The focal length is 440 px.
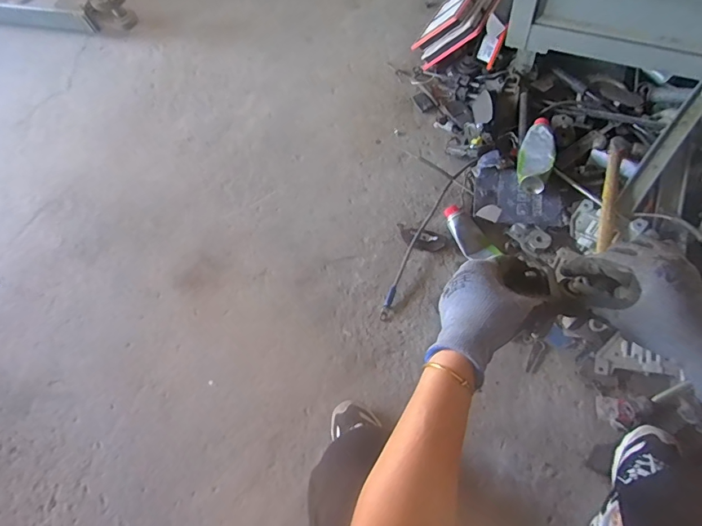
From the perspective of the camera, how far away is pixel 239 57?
1.415 metres

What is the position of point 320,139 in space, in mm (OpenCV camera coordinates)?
(-85, -341, 1219)

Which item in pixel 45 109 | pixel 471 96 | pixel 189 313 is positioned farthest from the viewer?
pixel 45 109

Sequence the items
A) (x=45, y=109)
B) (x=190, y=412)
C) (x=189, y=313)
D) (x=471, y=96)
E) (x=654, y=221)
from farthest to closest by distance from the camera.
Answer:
(x=45, y=109) > (x=471, y=96) > (x=189, y=313) > (x=190, y=412) > (x=654, y=221)

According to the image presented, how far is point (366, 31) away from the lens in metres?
1.360

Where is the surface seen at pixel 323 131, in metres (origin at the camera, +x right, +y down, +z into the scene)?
(-0.077, -0.365, 1.228)

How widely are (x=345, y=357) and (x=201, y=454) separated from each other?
361mm

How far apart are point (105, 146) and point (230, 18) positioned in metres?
0.600

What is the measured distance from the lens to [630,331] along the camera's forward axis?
39.9 centimetres

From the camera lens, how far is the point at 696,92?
99.4 cm

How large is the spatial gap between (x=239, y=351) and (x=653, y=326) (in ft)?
2.716

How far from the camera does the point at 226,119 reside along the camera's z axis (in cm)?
130.8

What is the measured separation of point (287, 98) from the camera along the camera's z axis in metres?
1.306

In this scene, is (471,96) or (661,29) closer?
(661,29)

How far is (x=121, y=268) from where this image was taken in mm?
1146

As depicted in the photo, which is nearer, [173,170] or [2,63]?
[173,170]

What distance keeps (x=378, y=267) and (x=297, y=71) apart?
69.6cm

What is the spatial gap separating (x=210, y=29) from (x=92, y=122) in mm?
493

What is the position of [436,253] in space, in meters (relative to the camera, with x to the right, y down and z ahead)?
(0.201, -0.023, 1.042)

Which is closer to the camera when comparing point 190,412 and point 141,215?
point 190,412

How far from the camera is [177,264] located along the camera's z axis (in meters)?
1.126

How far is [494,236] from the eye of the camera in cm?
101.9

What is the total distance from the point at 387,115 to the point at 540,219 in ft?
1.663
